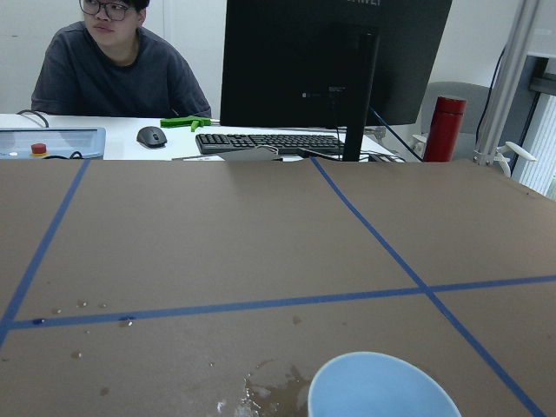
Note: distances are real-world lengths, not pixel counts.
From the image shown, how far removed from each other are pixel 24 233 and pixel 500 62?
0.84 meters

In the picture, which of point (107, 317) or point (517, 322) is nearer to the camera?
point (107, 317)

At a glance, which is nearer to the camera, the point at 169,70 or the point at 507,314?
the point at 507,314

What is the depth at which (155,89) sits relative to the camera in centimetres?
126.0

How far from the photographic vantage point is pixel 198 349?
326mm

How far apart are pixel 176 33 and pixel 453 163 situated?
73.99 inches

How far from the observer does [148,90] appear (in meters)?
1.25

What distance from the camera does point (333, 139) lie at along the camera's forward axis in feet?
4.03

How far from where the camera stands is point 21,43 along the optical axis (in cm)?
208.2

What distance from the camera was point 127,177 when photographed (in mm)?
620

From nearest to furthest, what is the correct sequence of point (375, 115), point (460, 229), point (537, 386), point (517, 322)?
point (537, 386) → point (517, 322) → point (460, 229) → point (375, 115)

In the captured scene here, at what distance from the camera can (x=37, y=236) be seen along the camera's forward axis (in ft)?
1.48

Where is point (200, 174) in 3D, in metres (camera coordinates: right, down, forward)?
(-0.128, -0.054, 0.659)

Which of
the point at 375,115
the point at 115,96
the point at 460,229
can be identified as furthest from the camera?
the point at 115,96

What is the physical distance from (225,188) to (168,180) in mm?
89

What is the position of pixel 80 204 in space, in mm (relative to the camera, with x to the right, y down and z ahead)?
(-261, -3, 528)

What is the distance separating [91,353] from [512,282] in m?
0.44

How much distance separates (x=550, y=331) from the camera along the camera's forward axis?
0.39 meters

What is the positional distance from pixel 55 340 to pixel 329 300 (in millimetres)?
244

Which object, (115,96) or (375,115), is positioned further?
(115,96)

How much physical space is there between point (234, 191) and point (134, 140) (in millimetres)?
608

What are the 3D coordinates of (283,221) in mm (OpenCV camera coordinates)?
(7, 19, 540)

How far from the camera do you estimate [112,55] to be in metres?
1.16
